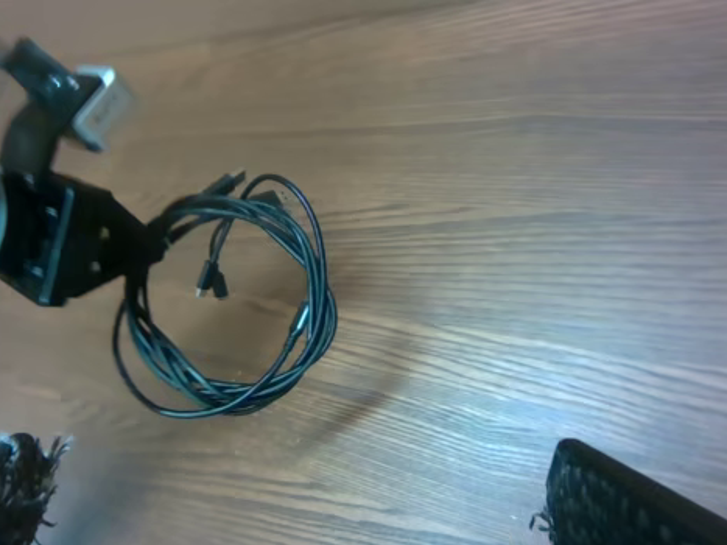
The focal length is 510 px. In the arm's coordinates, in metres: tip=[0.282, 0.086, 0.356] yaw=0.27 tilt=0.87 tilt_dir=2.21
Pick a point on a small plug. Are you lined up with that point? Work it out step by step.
Small plug: at (221, 187)
Spot straight below the gripper: (486, 467)
Gap right in the image ≈ -0.148 m
Gap up in the image ≈ 0.195 m
Image right, in the arm's axes = (cos(yaw), sin(yaw)) = (cos(0.27), sin(0.27)) = (0.964, 0.267)
Image up, in the arm's axes = (-sin(yaw), cos(yaw)) = (-0.267, 0.964)
Move = gap right × image right + gap up × image up = -0.148 × (0.964, 0.267) + 0.195 × (-0.267, 0.964) = (-0.195, 0.148) m
Target = tip + move = (0.282, 0.086) + (-0.195, 0.148) = (0.087, 0.234) m
Length of the move = √((-0.195)² + 0.148²) = 0.245 m
Lined up (within 0.02 m)? 0.245 ≥ 0.02, so no
